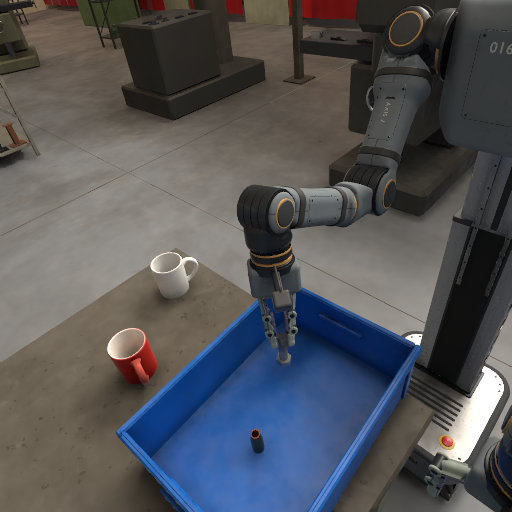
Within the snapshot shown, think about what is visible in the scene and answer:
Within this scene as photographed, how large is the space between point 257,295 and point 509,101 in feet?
1.742

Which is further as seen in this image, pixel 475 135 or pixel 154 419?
pixel 475 135

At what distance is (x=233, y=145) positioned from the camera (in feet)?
12.249

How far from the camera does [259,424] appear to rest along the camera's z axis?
0.731 metres

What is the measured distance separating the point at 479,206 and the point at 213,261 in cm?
170.9

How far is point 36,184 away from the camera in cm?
356.4

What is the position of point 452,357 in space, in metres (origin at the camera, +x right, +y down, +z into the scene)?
(0.672, 0.347, 1.336)

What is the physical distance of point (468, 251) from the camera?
107.0 cm

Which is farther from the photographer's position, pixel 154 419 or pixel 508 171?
pixel 508 171

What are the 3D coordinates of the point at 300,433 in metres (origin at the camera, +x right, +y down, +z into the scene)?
(0.081, 0.323, 0.710)

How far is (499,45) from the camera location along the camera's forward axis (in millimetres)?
621

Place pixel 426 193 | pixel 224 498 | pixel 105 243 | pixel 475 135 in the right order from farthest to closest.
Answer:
pixel 105 243
pixel 426 193
pixel 475 135
pixel 224 498

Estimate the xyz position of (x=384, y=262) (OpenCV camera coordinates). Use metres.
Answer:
(0.755, 0.038, 2.296)

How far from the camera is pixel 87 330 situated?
3.161 ft

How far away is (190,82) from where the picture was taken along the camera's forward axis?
4386 millimetres

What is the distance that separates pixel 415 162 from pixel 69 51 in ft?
26.215

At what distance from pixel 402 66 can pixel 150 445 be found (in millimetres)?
830

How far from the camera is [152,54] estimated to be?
4054 millimetres

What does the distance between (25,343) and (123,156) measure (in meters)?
2.229

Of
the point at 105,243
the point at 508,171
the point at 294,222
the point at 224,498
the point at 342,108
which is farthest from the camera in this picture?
the point at 342,108

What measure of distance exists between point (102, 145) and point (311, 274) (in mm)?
2922

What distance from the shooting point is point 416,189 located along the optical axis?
2485mm

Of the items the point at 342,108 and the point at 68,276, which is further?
the point at 342,108
